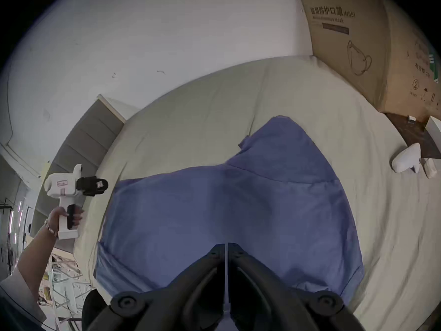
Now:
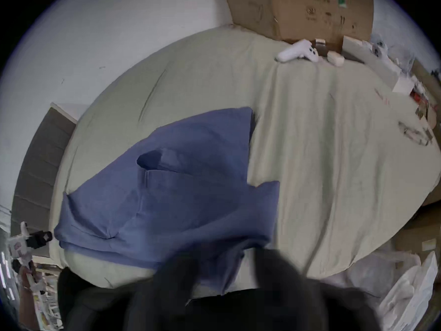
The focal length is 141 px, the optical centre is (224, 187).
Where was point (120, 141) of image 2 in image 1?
[193, 227]
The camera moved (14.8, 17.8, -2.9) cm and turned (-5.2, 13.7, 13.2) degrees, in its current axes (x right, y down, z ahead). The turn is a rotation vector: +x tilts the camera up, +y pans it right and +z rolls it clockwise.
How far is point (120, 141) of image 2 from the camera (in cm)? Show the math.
In image 1: (193, 227)
Lens distortion: too large to triangulate
Estimated depth ≈ 26.6 cm
